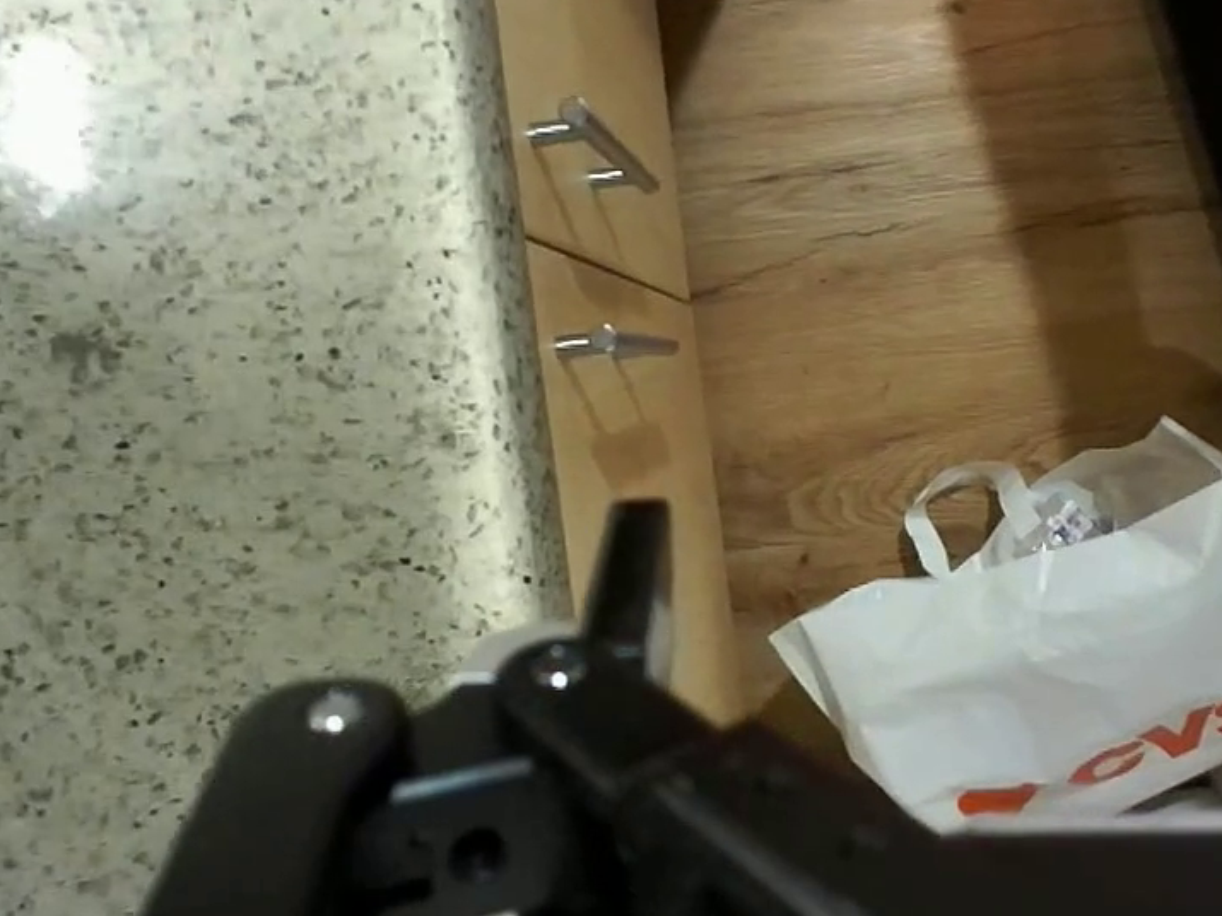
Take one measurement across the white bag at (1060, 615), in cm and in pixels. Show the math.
Real size ~ 32.5 cm
Edges: (974, 463), (1160, 792)
Size in the image = sqrt((1160 - 974)**2 + (792 - 463)**2) = 378 px
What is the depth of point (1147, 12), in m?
1.145
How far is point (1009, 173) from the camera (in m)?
1.153
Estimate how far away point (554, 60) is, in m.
0.560
